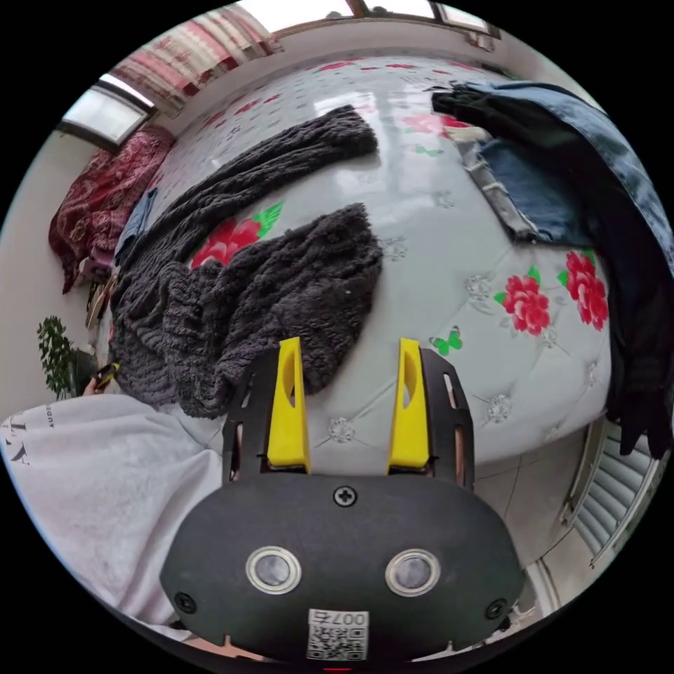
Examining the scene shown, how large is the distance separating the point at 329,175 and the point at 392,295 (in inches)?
9.79

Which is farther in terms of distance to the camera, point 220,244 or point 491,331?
point 220,244

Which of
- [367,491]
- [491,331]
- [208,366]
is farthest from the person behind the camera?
[208,366]

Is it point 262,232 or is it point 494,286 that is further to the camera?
point 262,232

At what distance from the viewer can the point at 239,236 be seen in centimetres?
30.8

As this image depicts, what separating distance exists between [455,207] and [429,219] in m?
0.050

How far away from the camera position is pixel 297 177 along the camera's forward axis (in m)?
0.284

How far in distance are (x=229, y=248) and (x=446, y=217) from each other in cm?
36.4

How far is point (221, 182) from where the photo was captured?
0.986 ft

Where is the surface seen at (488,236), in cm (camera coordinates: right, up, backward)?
(20.4, 14.6, -20.1)

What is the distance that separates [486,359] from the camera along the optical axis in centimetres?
19.4

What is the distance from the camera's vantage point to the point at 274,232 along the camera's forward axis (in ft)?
0.931

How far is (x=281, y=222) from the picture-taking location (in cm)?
28.3

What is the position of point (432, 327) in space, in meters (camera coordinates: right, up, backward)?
(0.109, 0.019, -0.214)

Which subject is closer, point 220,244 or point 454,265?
point 454,265

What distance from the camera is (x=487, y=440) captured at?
18.2cm

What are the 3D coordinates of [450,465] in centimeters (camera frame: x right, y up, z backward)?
(3.8, -4.2, -5.4)

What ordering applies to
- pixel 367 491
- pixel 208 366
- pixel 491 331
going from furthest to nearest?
pixel 208 366 → pixel 491 331 → pixel 367 491

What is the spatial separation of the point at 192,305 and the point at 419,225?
14.81 inches

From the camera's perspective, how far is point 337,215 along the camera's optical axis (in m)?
0.212

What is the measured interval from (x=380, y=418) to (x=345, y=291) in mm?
150

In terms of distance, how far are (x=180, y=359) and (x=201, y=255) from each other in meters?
0.231

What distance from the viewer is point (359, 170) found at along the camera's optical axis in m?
0.255
